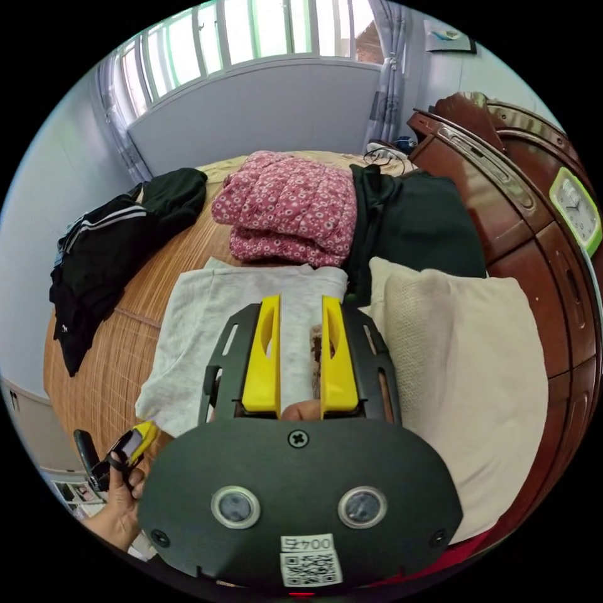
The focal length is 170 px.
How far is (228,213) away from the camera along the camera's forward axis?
294mm

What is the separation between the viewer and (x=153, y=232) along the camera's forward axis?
435 millimetres

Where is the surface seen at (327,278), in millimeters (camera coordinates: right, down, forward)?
(55, -59, 383)

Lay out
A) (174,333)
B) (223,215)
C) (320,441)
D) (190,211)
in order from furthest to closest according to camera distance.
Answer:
(190,211)
(174,333)
(223,215)
(320,441)

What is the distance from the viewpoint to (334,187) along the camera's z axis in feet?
1.083

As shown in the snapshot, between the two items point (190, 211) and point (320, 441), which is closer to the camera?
point (320, 441)

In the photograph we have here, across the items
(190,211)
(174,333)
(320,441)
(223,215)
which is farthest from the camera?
(190,211)

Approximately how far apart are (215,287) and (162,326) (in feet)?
0.636

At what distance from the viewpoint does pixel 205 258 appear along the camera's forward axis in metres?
0.463

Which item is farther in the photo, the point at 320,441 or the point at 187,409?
the point at 187,409

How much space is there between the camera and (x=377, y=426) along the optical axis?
0.046 m

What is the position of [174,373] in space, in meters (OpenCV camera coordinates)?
(-0.322, 0.171, 0.348)

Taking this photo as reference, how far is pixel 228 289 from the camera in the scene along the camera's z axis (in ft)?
1.336

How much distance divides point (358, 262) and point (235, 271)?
0.978ft

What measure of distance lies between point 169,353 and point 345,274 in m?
0.483

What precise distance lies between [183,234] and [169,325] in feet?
1.113

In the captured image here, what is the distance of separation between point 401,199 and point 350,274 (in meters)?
0.247

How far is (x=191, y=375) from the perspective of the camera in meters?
0.347

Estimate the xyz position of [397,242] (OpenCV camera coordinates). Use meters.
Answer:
(0.197, -0.131, 0.319)

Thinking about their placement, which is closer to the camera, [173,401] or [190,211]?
[173,401]

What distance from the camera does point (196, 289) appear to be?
410 millimetres

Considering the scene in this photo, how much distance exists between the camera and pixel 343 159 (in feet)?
2.282

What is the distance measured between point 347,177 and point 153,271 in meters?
0.664
